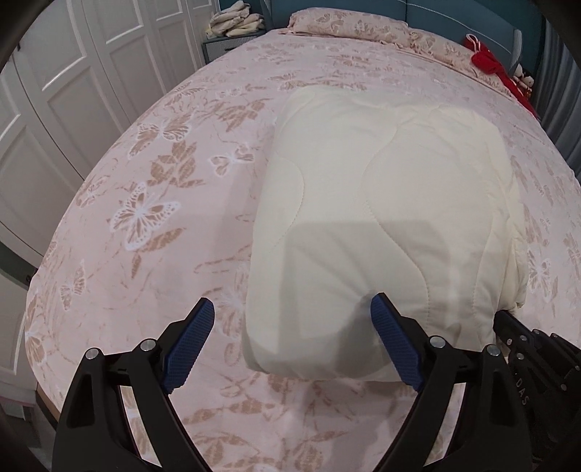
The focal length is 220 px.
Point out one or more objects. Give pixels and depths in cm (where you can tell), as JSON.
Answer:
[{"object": "folded cream quilted padded garment", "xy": [381, 189], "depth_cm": 12.7}, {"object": "crumpled red cloth", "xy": [490, 61]}, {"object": "matching pink pillow", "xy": [348, 21]}, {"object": "white panelled wardrobe doors", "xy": [73, 84]}]

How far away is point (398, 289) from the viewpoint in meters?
0.110

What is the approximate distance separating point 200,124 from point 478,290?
1.440ft

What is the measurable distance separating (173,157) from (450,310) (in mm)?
380

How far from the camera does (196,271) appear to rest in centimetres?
21.1

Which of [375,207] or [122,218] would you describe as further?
[122,218]

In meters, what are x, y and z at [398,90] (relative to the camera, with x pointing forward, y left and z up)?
(0.416, -0.264, 0.356)

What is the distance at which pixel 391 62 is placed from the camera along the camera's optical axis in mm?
565

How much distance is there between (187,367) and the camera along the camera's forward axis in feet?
0.241

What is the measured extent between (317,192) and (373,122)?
0.284 feet

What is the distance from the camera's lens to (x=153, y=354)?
0.203 ft

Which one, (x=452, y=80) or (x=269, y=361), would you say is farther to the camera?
(x=452, y=80)

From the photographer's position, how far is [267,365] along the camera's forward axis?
0.384ft

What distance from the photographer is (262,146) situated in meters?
0.303

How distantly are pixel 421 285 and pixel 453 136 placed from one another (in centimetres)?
13.8

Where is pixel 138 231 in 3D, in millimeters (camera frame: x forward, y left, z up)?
(235, 190, 7)

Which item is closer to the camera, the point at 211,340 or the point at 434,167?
the point at 434,167

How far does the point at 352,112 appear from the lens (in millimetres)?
171
